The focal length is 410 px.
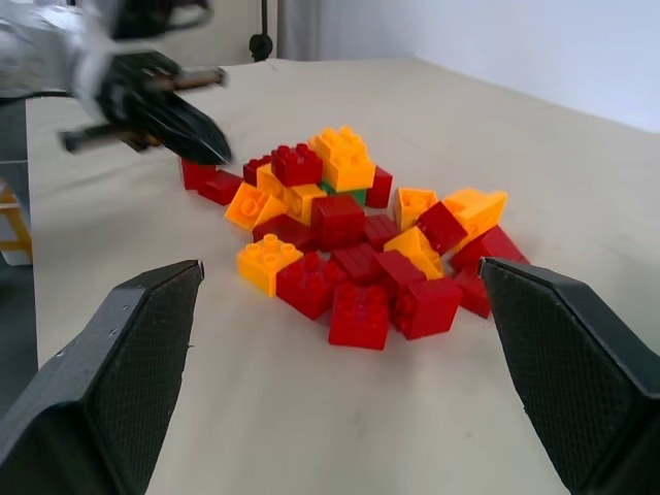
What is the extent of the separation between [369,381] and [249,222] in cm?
15.1

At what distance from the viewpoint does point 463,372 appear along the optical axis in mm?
214

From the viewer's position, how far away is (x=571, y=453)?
69mm

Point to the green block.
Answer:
(358,196)

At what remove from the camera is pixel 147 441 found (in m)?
0.070

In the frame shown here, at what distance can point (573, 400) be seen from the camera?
0.068 meters

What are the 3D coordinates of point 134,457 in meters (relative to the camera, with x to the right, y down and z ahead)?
(-0.031, 0.035, 0.066)

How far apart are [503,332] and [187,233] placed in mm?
252

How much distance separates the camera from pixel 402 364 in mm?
217

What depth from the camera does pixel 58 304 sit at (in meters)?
0.232

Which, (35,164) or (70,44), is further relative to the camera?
(35,164)

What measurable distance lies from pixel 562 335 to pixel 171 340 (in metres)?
0.073

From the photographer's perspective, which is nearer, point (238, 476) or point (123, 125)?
point (238, 476)

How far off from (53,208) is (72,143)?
0.088m

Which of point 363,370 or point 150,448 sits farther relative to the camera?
point 363,370

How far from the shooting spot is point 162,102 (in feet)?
0.850

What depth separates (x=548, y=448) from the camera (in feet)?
0.247

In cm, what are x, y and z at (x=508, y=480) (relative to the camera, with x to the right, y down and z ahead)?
(7.7, 9.9, 16.8)
